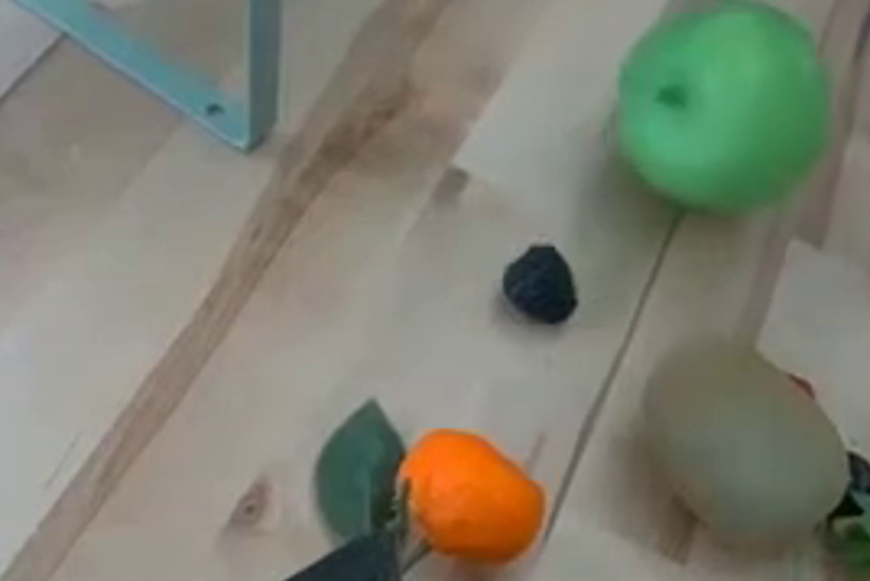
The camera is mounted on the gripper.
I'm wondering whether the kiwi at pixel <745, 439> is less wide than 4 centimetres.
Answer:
nope
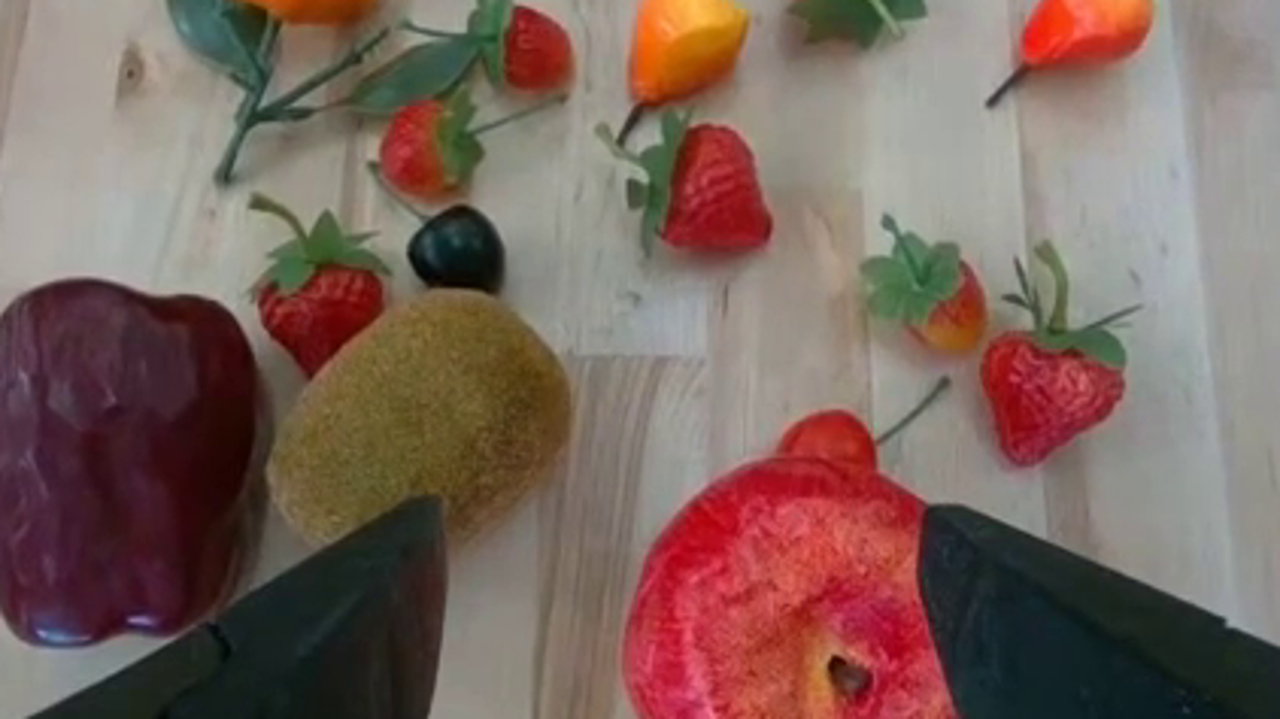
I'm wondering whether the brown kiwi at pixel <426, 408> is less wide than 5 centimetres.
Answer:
nope
